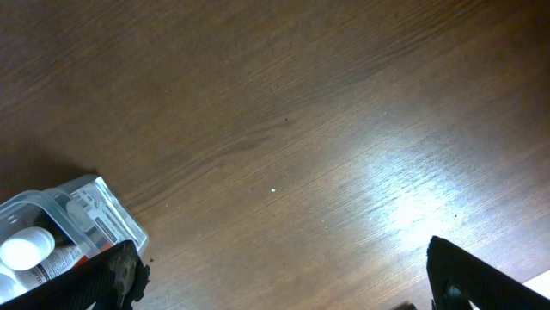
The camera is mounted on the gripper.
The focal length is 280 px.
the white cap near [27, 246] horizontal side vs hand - left
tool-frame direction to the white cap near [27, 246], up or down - down
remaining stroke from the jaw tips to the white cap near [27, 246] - 3.8 inches
